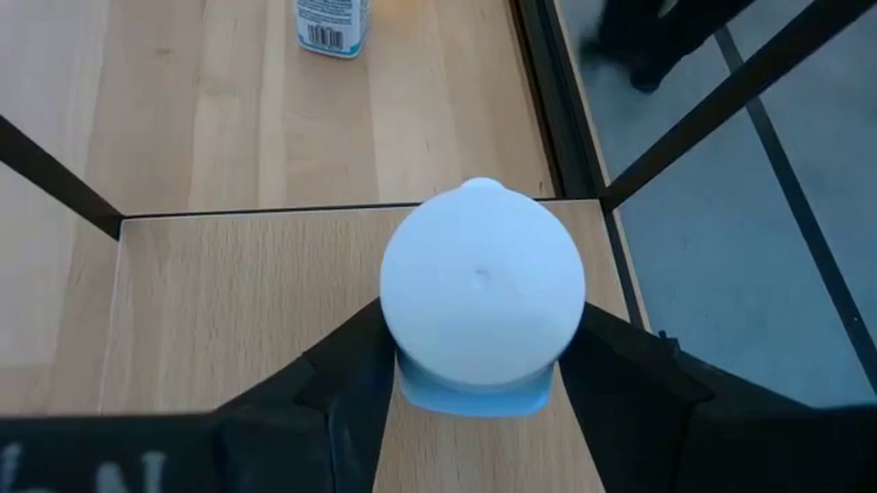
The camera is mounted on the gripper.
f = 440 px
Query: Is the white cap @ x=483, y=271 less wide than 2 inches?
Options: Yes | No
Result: Yes
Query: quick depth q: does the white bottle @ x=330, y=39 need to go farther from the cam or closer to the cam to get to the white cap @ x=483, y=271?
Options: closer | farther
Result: closer
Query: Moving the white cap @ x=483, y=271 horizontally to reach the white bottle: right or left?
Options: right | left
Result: left
